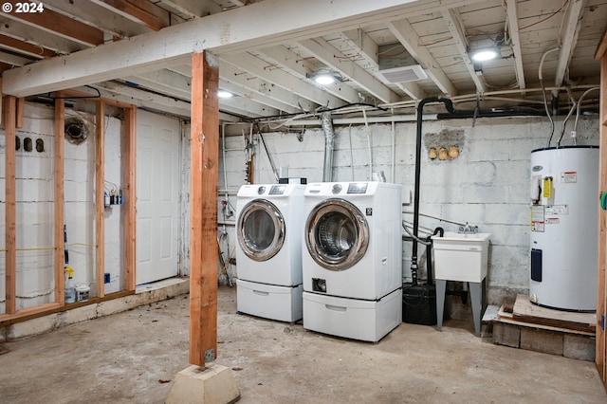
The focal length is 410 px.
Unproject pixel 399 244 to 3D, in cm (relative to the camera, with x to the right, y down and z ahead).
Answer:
(98, 43, 418)

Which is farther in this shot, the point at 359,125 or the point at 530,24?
the point at 359,125

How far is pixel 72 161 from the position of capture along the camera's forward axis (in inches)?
168

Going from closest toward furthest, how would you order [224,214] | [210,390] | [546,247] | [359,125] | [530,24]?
[210,390]
[530,24]
[546,247]
[359,125]
[224,214]

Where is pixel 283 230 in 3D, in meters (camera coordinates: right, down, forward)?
(-0.21, 0.29, 4.12)

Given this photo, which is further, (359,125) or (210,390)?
(359,125)

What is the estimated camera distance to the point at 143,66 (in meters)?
2.78

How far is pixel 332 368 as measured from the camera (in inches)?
121

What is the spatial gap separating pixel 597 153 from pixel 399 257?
191 cm

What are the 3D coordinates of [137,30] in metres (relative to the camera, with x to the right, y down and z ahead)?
(-1.15, -1.19, 2.83)

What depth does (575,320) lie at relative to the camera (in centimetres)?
324

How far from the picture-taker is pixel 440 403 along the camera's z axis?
101 inches

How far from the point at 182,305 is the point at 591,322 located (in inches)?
158

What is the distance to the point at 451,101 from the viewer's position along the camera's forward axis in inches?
171

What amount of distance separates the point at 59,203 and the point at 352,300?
2.97 metres

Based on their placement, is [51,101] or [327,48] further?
[51,101]

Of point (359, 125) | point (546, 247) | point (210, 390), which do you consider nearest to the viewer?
point (210, 390)

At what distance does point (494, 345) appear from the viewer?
354 centimetres

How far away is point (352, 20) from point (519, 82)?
2.31 meters

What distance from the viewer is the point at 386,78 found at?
3.56 metres

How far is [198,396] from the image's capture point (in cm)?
229

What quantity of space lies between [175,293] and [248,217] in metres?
1.62

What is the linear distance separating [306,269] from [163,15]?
2.41m
